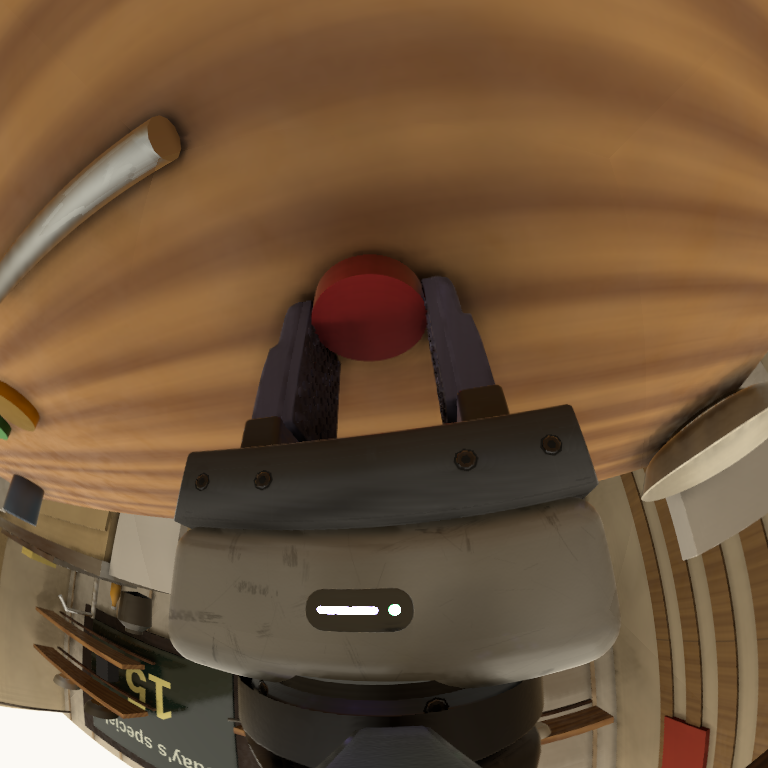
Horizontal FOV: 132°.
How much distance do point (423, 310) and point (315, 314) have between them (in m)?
0.036

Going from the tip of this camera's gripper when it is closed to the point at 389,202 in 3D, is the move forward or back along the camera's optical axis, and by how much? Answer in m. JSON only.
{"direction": "back", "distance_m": 0.036}

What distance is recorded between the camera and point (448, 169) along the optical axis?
0.276 ft

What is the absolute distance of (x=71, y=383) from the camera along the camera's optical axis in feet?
0.499

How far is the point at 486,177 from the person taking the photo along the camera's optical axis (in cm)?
8.6

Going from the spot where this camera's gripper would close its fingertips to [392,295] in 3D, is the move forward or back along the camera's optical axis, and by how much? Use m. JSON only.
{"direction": "back", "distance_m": 0.025}

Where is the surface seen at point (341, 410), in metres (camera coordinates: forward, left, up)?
(0.183, 0.023, -0.015)

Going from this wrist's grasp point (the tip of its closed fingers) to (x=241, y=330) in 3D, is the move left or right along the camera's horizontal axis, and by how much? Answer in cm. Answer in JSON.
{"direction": "left", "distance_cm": 5.8}

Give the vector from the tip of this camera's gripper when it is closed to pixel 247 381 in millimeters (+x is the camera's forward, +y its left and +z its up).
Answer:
(30, 66, -21)

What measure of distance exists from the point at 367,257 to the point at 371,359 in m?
0.040

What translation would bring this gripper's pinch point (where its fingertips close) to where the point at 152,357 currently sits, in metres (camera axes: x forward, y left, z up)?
(0.011, 0.115, -0.009)

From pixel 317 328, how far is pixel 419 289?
0.038 m

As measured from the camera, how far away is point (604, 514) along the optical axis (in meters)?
1.366

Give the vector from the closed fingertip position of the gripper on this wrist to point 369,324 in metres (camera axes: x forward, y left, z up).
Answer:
(-0.016, 0.002, -0.002)

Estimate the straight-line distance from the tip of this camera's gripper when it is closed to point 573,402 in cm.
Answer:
14.1

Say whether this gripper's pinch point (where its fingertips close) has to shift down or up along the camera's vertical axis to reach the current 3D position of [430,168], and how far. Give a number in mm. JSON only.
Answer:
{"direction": "up", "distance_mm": 41}

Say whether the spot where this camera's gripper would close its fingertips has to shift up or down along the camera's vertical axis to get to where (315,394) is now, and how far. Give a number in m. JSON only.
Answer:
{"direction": "down", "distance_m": 0.026}

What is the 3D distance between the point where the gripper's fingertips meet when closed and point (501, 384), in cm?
8.0

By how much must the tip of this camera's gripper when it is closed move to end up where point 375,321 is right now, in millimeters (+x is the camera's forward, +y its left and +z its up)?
(-17, 0, -1)

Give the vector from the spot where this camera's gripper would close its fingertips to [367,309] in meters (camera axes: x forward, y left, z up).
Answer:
(-0.021, 0.002, 0.002)
